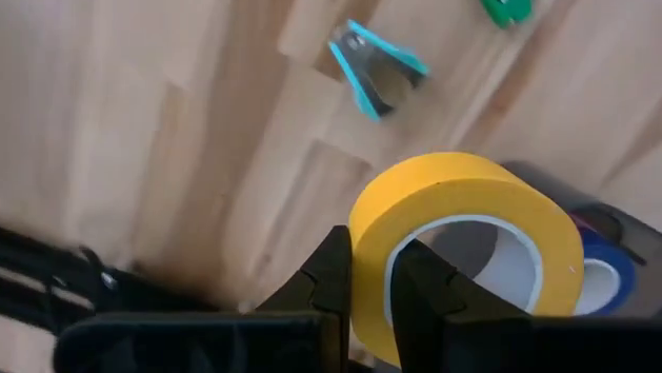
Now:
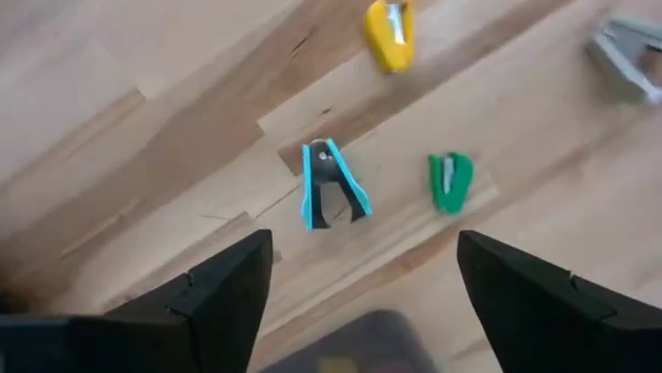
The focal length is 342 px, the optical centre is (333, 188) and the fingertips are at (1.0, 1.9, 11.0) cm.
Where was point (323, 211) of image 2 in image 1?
[382, 97]
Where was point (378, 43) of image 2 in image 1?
out of view
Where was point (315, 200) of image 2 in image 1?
[369, 91]
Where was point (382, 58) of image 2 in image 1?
out of view
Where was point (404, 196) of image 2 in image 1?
[460, 35]
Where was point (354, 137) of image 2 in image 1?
[374, 5]
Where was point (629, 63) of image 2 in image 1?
out of view
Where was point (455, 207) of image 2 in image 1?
[523, 12]
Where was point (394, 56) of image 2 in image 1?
out of view
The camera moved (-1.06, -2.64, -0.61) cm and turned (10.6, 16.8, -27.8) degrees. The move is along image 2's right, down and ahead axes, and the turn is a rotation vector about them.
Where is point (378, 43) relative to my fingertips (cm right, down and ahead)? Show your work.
In image 1: out of view, so can't triangulate
Depth ≈ 19.4 cm
Right of the camera = (x - centre x) · depth / focal length = (378 - 333) · 19.4 / 342 = 2.6 cm
Down from the camera = (y - centre y) · depth / focal length = (43 - 188) · 19.4 / 342 = -8.2 cm
From the fingertips = (right, down, depth) - fingertips = (2.6, -8.2, 19.4) - (1.0, 1.9, 11.0) = (1.6, -10.1, 8.4) cm
Would the fingertips close on that exact spot? no
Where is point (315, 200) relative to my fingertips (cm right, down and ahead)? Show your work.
In image 1: (369, 91)
Lens distortion: small
Without the rotation = (369, 91) rotated by (-10.6, -16.8, 27.8) degrees = (297, 158)
Parallax in y = 158 - 200 = -42 px
Pixels from centre = 158 - 188 = -30 px
Depth = (focal length · move down - pixels from centre · move ahead) / parallax = (342 · (-2.64) - (-30) · (-0.61)) / (-42) = (-902.88 - 18.3) / (-42) = -921.18 / (-42) = 21.9 cm
Right of the camera = (x - centre x) · depth / focal length = (315 - 333) · 21.9 / 342 = -1.2 cm
Down from the camera = (y - centre y) · depth / focal length = (200 - 188) · 21.9 / 342 = 0.8 cm
From the fingertips = (right, down, depth) - fingertips = (-1.2, 0.8, 21.9) - (1.0, 1.9, 11.0) = (-2.2, -1.1, 10.9) cm
Would the fingertips close on that exact spot? no
